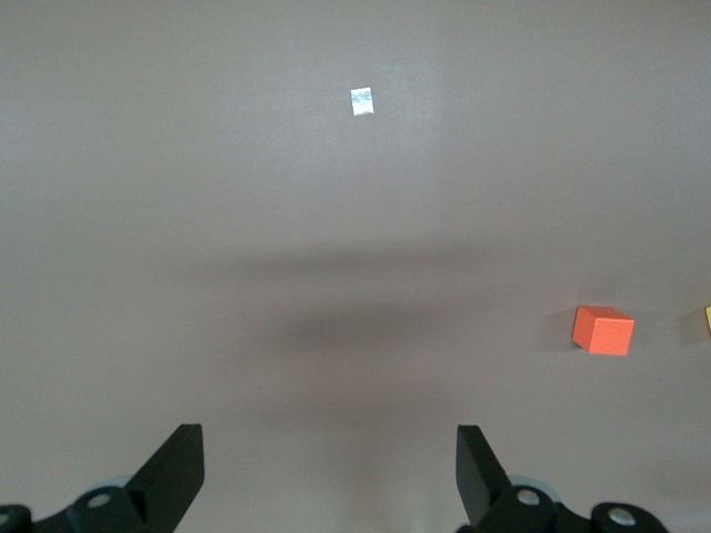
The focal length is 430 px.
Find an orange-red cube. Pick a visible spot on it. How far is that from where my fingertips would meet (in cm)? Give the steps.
Where the fingertips would meet: at (332, 433), depth ≈ 16.4 cm
Orange-red cube: at (601, 330), depth ≈ 53.9 cm
Ahead = object depth - fingertip depth = 53.9 - 16.4 = 37.5 cm
Right of the fingertips ≈ 31.6 cm
Down from the fingertips ≈ 1.3 cm
Total distance = sqrt(ahead^2 + right^2 + down^2) = sqrt(37.5^2 + 31.6^2 + 1.3^2) = 49.1 cm
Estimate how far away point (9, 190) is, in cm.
53.8
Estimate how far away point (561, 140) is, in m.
0.53
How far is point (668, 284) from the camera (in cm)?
57.4
